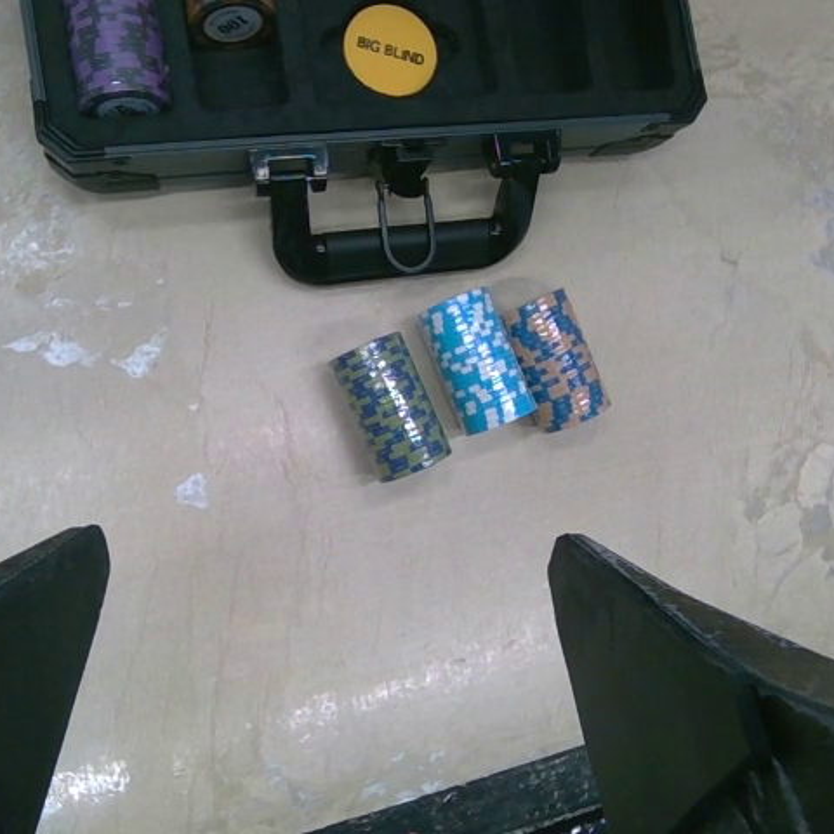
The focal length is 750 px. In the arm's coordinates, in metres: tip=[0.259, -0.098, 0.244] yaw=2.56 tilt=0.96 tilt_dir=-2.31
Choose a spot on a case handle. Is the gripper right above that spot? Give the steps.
Case handle: pixel (383, 252)
Going straight down, the gripper lands at: (240, 517)
Gap right in the image ≈ 0.065 m
Gap up in the image ≈ 0.132 m
Image right, in the arm's axes = (cos(yaw), sin(yaw)) = (cos(2.56), sin(2.56)) = (-0.836, 0.549)
Image up, in the arm's axes = (-sin(yaw), cos(yaw)) = (-0.549, -0.836)
Move = gap right × image right + gap up × image up = 0.065 × (-0.836, 0.549) + 0.132 × (-0.549, -0.836) = (-0.127, -0.075) m
New position = tip + move = (0.259, -0.098) + (-0.127, -0.075) = (0.132, -0.173) m
Distance to move = √((-0.127)² + (-0.075)²) = 0.147 m
Lined up (within 0.02 m)? 0.147 ≥ 0.02, so no
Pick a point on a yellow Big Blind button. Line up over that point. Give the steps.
Yellow Big Blind button: pixel (388, 35)
Going straight down, the gripper lands at: (240, 517)
Gap right in the image ≈ 0.063 m
Gap up in the image ≈ 0.239 m
Image right, in the arm's axes = (cos(yaw), sin(yaw)) = (cos(2.56), sin(2.56)) = (-0.836, 0.549)
Image up, in the arm's axes = (-sin(yaw), cos(yaw)) = (-0.549, -0.836)
Move = gap right × image right + gap up × image up = 0.063 × (-0.836, 0.549) + 0.239 × (-0.549, -0.836) = (-0.184, -0.165) m
New position = tip + move = (0.259, -0.098) + (-0.184, -0.165) = (0.075, -0.263) m
Distance to move = √((-0.184)² + (-0.165)²) = 0.247 m
Already lined up (within 0.02 m)? 0.247 ≥ 0.02, so no
